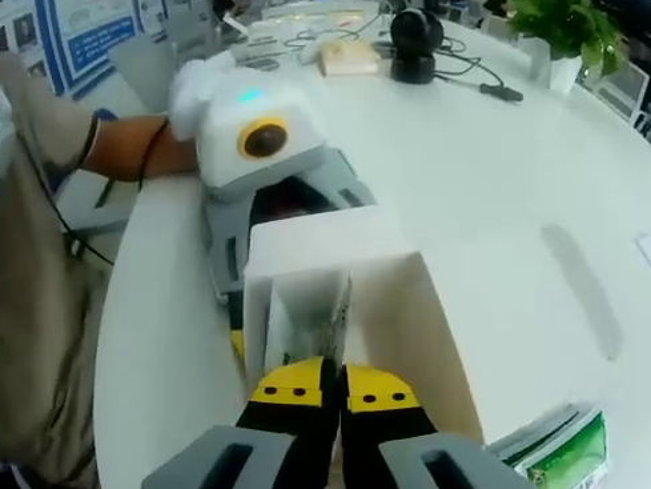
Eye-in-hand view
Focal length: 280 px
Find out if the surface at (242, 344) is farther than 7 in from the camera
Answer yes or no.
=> No
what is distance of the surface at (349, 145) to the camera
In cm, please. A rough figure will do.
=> About 30 cm.
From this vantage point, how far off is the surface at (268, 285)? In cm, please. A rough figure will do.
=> About 12 cm.
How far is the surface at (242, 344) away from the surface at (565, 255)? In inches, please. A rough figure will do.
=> approx 7 in
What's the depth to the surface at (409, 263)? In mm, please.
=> The surface at (409, 263) sits about 119 mm away.
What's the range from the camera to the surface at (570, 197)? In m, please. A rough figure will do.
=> Maybe 0.23 m.
